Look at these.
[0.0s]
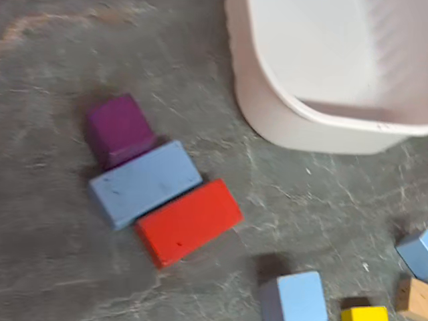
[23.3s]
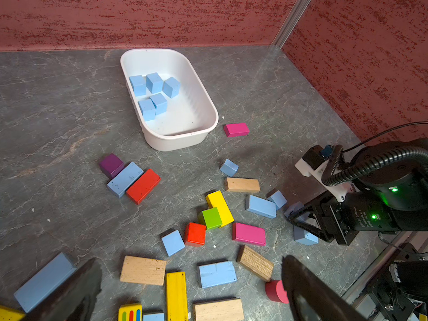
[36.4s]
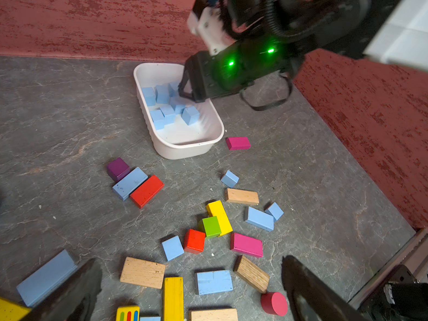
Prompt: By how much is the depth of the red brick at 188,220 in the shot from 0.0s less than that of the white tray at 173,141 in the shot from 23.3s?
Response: 7.0 cm

